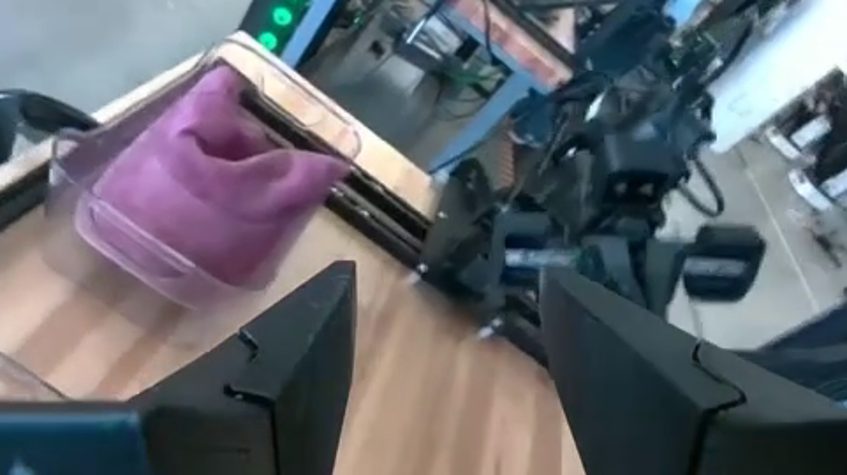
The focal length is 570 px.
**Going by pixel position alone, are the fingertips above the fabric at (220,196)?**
No.

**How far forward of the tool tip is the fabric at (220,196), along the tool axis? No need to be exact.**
0.33m.

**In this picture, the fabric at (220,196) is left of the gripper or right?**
Left.

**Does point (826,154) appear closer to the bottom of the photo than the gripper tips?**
No.

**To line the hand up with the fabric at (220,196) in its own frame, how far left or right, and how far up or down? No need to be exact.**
Left 0.16m, down 0.10m.

